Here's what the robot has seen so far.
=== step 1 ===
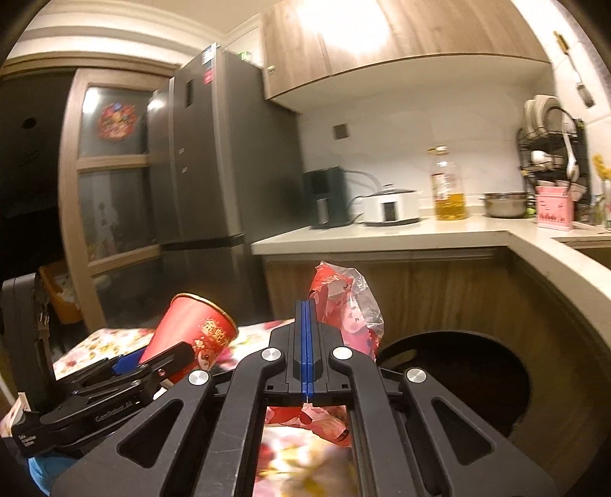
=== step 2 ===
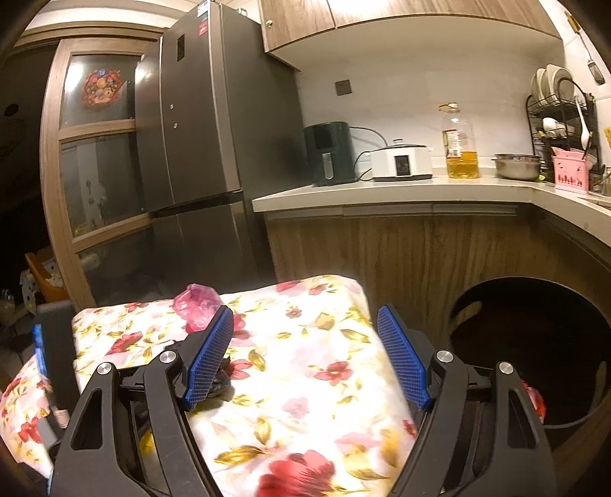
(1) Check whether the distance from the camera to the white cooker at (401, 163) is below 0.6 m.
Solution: No
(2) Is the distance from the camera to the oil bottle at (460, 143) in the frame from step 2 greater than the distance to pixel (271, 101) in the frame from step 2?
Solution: No
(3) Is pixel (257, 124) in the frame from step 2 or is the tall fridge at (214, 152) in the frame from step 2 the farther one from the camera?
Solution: Pixel (257, 124) in the frame from step 2, I'd say.
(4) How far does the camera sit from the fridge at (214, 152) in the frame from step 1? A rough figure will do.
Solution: 0.86 m from the camera.
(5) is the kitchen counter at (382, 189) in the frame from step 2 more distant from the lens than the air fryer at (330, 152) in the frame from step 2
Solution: No
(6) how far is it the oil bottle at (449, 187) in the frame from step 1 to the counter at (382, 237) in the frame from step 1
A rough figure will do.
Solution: It comes to 0.47 m.
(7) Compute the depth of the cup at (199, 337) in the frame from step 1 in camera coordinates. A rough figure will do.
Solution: The depth is 0.18 m.
